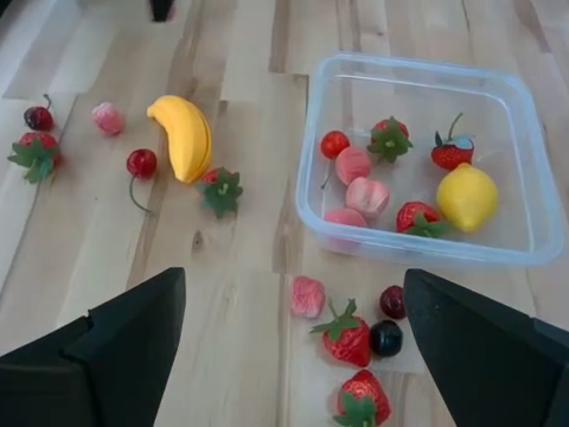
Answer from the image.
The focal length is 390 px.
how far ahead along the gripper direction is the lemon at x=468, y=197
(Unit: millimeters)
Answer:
175 millimeters
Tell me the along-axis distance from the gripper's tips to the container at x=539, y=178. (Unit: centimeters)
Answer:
15.4 centimeters
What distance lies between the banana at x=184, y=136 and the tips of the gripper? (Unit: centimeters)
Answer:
24.2 centimeters
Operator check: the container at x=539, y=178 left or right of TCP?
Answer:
right
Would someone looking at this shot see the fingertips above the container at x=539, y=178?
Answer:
no
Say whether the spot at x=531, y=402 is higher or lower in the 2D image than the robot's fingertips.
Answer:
lower
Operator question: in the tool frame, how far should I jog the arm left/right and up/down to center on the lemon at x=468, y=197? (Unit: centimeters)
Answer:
right: 14.3 centimeters, down: 2.7 centimeters
